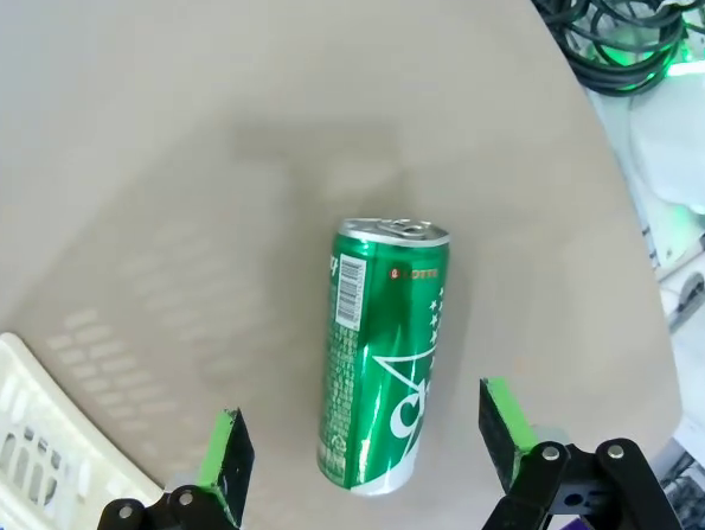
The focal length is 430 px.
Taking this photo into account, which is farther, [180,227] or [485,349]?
[485,349]

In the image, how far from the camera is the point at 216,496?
0.09 metres

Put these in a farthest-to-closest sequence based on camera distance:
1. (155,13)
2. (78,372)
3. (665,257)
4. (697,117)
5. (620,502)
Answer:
1. (665,257)
2. (697,117)
3. (78,372)
4. (155,13)
5. (620,502)

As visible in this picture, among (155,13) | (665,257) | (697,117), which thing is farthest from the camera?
(665,257)

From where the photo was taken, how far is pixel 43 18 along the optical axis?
0.16 meters

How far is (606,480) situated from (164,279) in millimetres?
209

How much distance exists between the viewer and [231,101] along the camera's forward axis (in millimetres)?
189

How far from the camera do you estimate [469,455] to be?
261 millimetres

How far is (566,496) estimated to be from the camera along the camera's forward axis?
0.284 ft

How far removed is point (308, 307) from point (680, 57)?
0.35 m

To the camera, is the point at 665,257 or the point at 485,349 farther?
the point at 665,257

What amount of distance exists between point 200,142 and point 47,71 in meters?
0.10

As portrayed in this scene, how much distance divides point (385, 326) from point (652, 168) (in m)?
0.32

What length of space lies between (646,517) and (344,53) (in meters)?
0.21

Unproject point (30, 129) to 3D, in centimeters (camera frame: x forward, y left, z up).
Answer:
(17.8, 17.5, 7.4)

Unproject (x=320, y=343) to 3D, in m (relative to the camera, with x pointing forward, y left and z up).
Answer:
(0.227, 0.017, -0.042)

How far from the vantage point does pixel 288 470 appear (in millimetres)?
249

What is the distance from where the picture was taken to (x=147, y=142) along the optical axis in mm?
190

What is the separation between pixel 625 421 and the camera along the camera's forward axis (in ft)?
0.90

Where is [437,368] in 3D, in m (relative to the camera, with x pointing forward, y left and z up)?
(0.239, -0.049, -0.059)

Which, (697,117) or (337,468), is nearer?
(337,468)

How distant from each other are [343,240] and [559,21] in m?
0.28

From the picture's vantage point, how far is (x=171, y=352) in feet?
0.72
